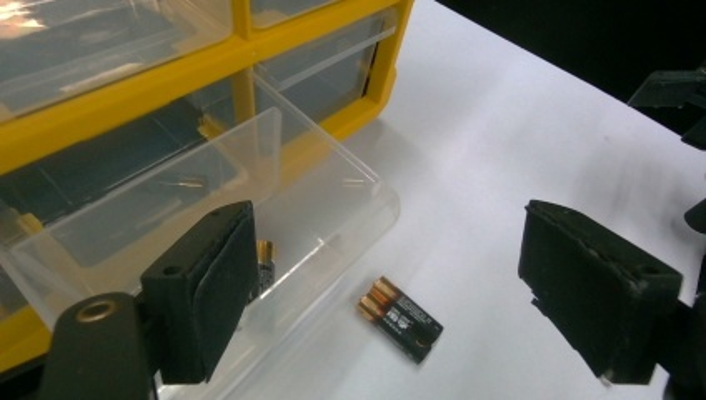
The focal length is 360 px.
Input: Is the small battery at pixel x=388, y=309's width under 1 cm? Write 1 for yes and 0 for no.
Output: 0
